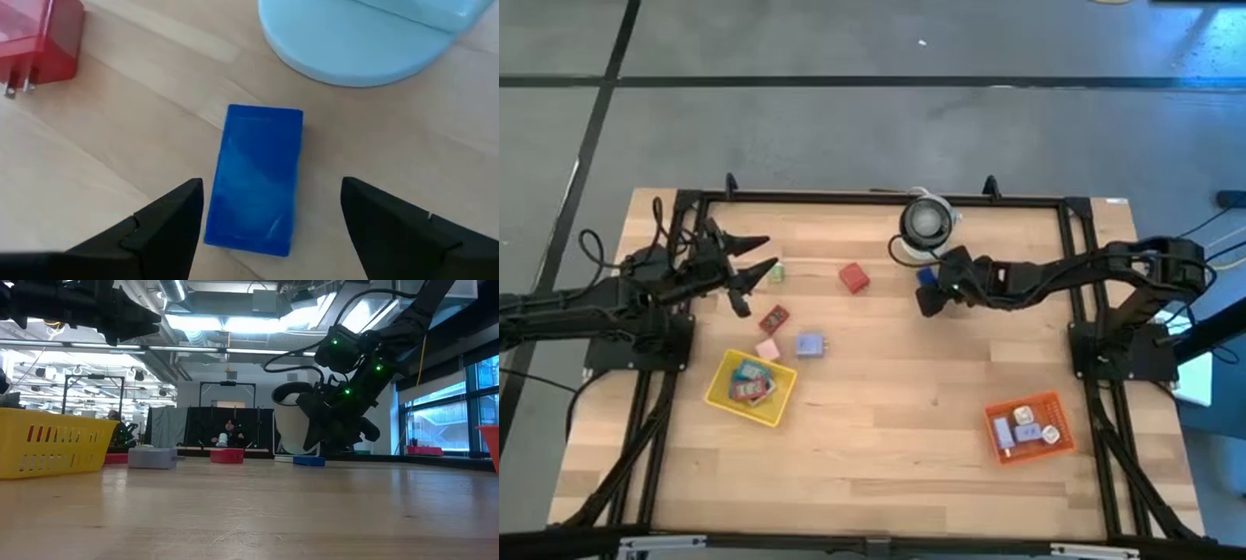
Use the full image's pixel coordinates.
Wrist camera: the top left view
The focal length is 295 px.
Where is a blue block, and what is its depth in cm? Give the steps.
Location: (256, 176)
Endpoints: (246, 251), (268, 107)
Apparent size = √((268 − 246)² + (251 − 107)²) = 146 px
Real size ≈ 6.0 cm
Depth = focal length × real size / apparent size = 295 × 6.0 / 146 = 12.1 cm
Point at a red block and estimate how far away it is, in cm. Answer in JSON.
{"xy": [27, 35], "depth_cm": 15.8}
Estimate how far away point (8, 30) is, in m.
0.162
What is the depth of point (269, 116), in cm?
12.8
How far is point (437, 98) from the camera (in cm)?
13.3
